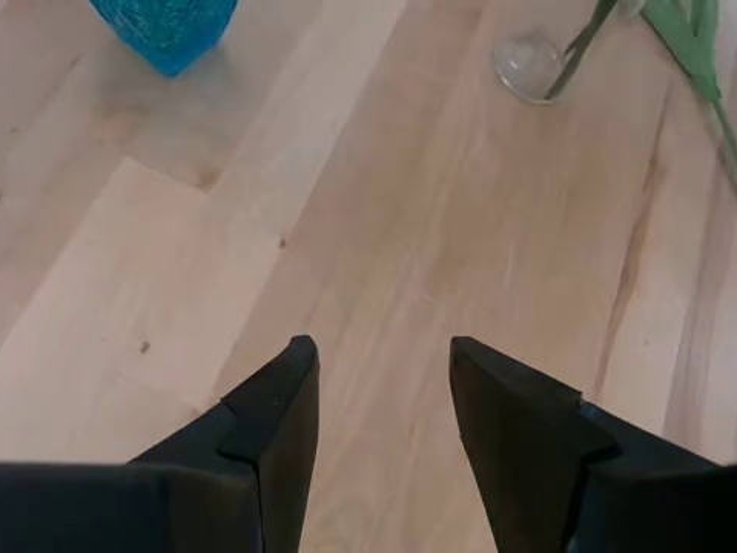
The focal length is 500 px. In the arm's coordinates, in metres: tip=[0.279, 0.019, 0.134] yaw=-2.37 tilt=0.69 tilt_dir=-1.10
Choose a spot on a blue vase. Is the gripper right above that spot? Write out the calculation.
Blue vase: at (169, 29)
Where the gripper would land: (290, 407)
Offset right in the image ≈ -0.070 m
Offset up in the image ≈ 0.169 m
Image right, in the arm's axes = (cos(yaw), sin(yaw)) = (cos(-2.37), sin(-2.37)) = (-0.717, -0.697)
Image up, in the arm's axes = (-sin(yaw), cos(yaw)) = (0.697, -0.717)
Move = offset right × image right + offset up × image up = -0.070 × (-0.717, -0.697) + 0.169 × (0.697, -0.717) = (0.168, -0.072) m
New position = tip + move = (0.279, 0.019) + (0.168, -0.072) = (0.447, -0.053) m
Distance to move = √(0.168² + (-0.072)²) = 0.183 m
Lined up (within 0.02 m)? 0.183 ≥ 0.02, so no
